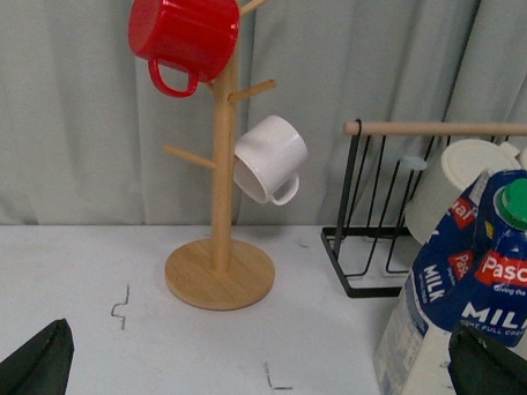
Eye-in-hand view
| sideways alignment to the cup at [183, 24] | left 29 mm |
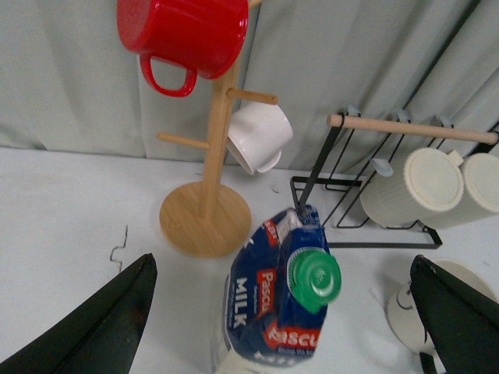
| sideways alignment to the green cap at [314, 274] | right 28 mm |
